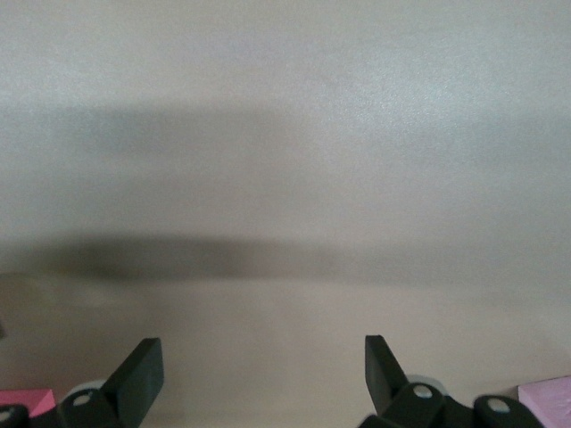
Horizontal and vertical move so the jaws point at the pink block at <548, 397>?
Answer: Right: 22.9 centimetres, down: 10.5 centimetres
if the hand moves 7 centimetres straight ahead, does it still fall short of the pink block at <548, 397>
(Y/N)
Answer: Y
